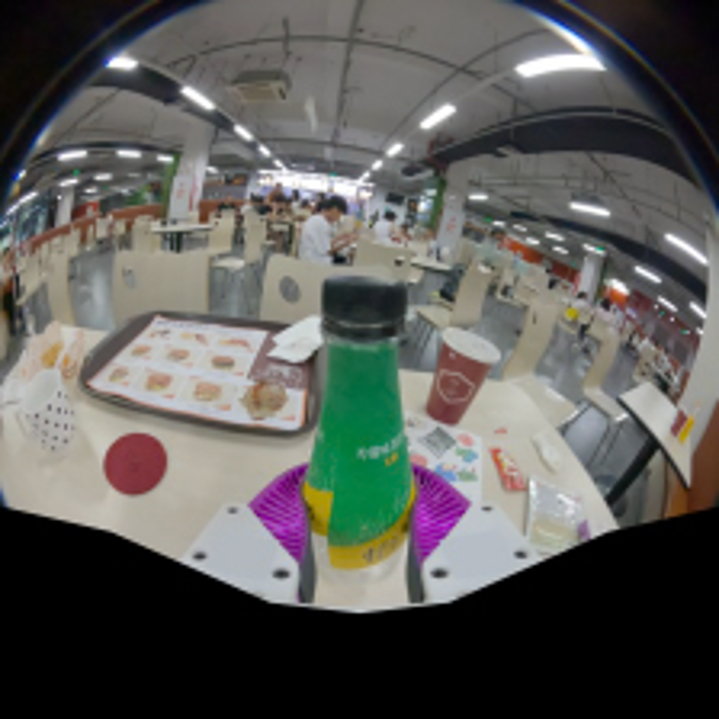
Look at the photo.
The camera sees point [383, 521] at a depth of 9 cm.
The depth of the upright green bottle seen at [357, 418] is 9 cm.
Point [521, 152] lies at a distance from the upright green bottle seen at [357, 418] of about 507 cm.
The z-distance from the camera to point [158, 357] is 37 cm.
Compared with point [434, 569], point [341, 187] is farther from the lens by 704 cm.
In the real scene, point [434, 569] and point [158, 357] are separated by 47 cm, point to point.
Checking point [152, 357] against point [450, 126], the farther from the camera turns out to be point [450, 126].
